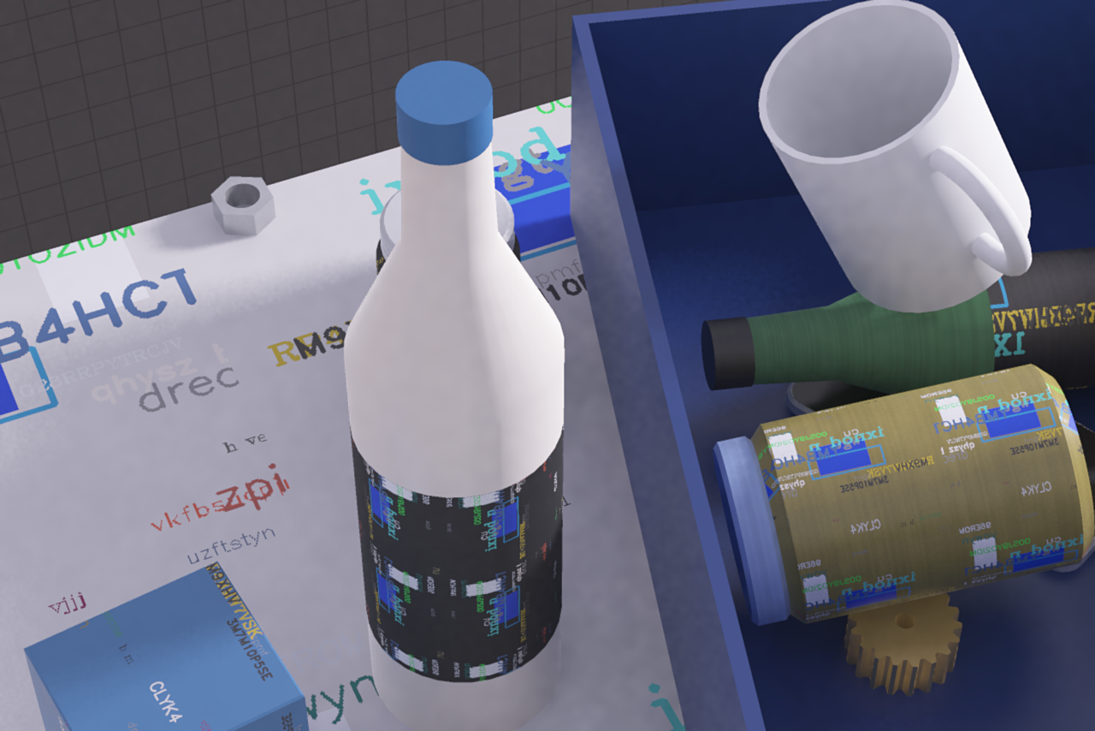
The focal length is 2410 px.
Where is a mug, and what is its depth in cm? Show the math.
Pixel: (912, 183)
Edges: (828, 14), (959, 302)
Span in the image = sqrt((959 - 828)**2 + (302 - 14)**2) = 316 px
Real span ~ 13.0 cm
Distance = focal length * real span / span in the image = 2410 * 13.0 / 316 = 99.1 cm
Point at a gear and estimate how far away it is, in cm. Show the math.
Pixel: (904, 644)
Edges: (847, 662), (959, 637)
Span in the image = sqrt((959 - 847)**2 + (662 - 637)**2) = 115 px
Real span ~ 4.6 cm
Distance = focal length * real span / span in the image = 2410 * 4.6 / 115 = 96.4 cm
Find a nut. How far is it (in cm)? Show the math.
Pixel: (240, 196)
Edges: (212, 205), (274, 205)
Span in the image = 274 - 212 = 62 px
Real span ~ 2.9 cm
Distance = focal length * real span / span in the image = 2410 * 2.9 / 62 = 112.7 cm
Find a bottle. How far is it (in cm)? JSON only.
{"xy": [920, 342], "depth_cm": 100.6}
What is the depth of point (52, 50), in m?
1.279
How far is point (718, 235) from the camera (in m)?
1.129
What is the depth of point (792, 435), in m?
0.923
